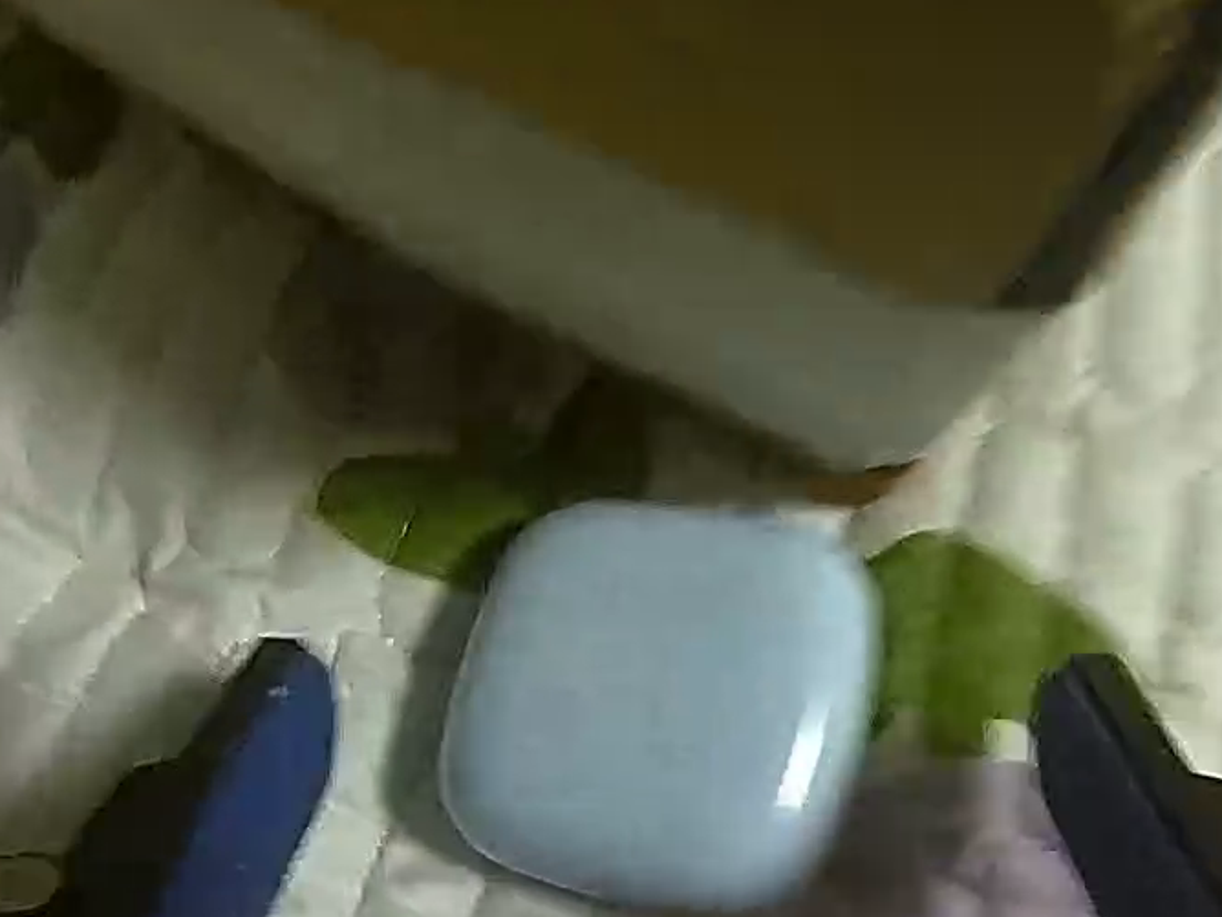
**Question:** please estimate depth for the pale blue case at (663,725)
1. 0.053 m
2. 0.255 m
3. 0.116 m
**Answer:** 3

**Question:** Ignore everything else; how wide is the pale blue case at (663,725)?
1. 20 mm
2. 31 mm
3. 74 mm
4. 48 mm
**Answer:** 4

